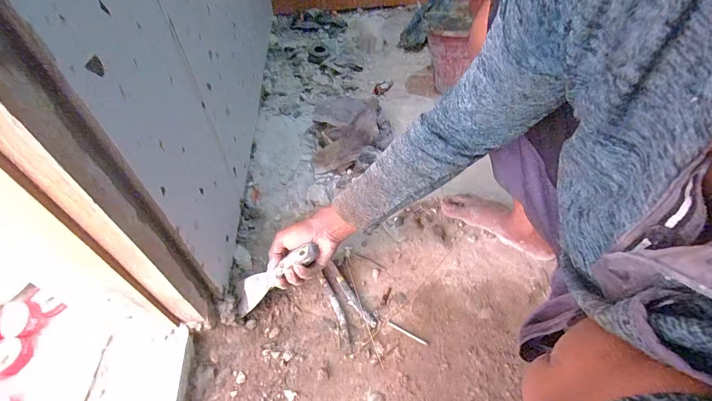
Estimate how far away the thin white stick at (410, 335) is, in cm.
55.2
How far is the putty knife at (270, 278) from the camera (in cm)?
54.3
